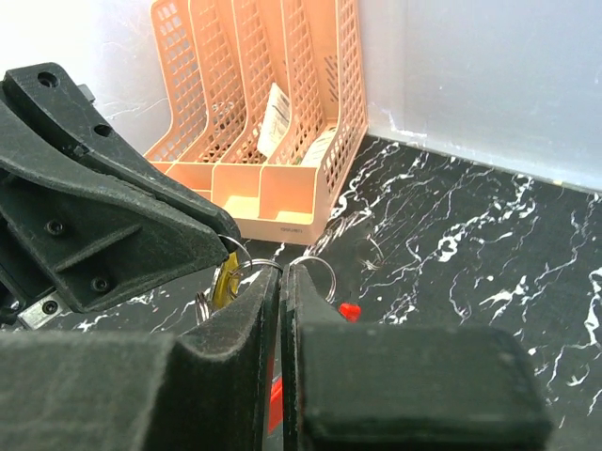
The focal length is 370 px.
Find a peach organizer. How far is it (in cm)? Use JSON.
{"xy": [224, 49], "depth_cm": 65.8}
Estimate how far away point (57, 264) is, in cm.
14.9
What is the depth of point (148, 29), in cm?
66.4
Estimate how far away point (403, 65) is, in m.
0.591
